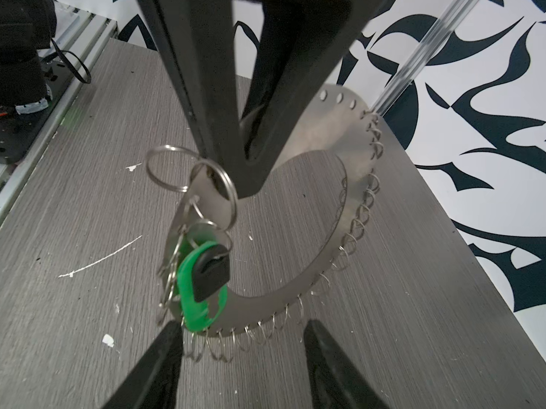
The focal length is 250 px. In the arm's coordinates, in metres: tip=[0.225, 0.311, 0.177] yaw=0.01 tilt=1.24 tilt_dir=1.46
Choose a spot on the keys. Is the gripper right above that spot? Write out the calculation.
Keys: at (205, 285)
Spot straight below the gripper: (178, 390)
Gap right in the picture: about -0.017 m, after correcting for the viewing angle (in raw pixels, the point is right of the landing spot)
Gap up in the picture: about 0.015 m
Picture right, in the arm's axes = (cos(yaw), sin(yaw)) = (cos(0.01), sin(0.01)) = (1.000, 0.010)
Picture up, in the arm's axes = (-sin(yaw), cos(yaw)) = (-0.010, 1.000)
Move = gap right * picture right + gap up * picture up = -0.017 * (1.000, 0.010) + 0.015 * (-0.010, 1.000) = (-0.017, 0.015) m
Target = tip + move = (0.225, 0.311) + (-0.017, 0.015) = (0.208, 0.326) m
Distance to move = sqrt((-0.017)^2 + 0.015^2) = 0.023 m
Lined up (within 0.02 m)? 0.023 >= 0.02, so no
